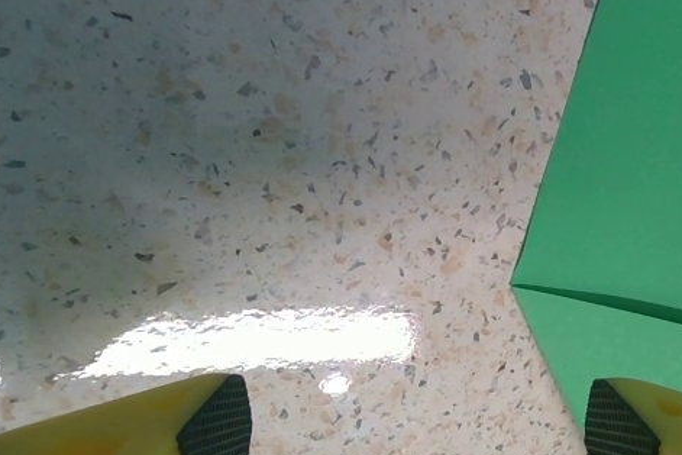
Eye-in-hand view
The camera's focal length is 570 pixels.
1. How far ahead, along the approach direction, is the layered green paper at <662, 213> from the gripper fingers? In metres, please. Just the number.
0.08
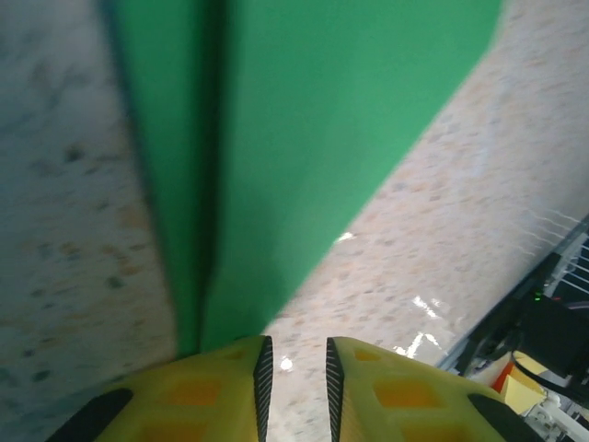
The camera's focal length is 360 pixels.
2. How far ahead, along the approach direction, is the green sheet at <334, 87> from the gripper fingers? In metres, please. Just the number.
0.01
